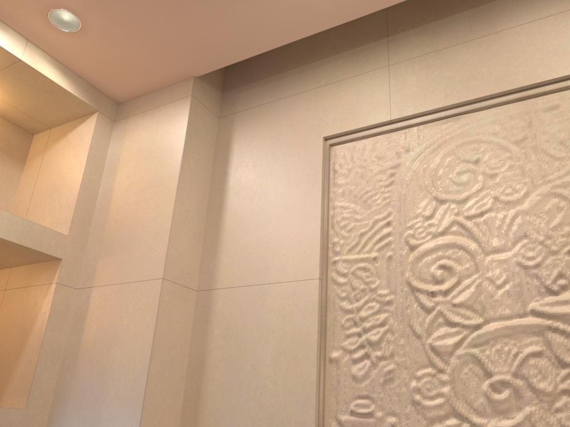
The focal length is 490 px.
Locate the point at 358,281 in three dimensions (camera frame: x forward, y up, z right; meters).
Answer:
(1.30, -0.18, 0.19)

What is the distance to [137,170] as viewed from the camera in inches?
65.6

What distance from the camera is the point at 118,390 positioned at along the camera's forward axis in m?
1.34

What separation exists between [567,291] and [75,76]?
5.33 feet

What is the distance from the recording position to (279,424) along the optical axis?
4.05ft

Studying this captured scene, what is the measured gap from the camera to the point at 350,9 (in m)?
1.39

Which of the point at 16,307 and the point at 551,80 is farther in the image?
the point at 16,307

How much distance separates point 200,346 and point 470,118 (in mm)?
992

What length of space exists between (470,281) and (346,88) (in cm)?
71

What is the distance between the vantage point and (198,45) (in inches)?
61.5

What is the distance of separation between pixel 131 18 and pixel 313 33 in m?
0.55

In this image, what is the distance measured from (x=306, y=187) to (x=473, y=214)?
0.48m

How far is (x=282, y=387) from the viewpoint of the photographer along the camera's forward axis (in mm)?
1269

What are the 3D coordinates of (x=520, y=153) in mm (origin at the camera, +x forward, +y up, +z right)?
(1210, 148, 576)

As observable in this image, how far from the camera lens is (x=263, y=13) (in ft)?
4.68

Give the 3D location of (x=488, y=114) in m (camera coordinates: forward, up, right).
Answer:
(1.29, 0.26, 0.53)

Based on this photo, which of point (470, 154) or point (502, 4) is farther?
point (502, 4)

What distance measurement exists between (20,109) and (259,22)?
98 centimetres

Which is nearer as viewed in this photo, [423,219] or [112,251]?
[423,219]

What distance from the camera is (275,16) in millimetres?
1433

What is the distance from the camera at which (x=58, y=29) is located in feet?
5.02

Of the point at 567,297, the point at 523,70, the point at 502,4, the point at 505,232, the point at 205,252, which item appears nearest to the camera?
the point at 567,297

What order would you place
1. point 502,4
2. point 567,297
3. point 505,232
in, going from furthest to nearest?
point 502,4
point 505,232
point 567,297
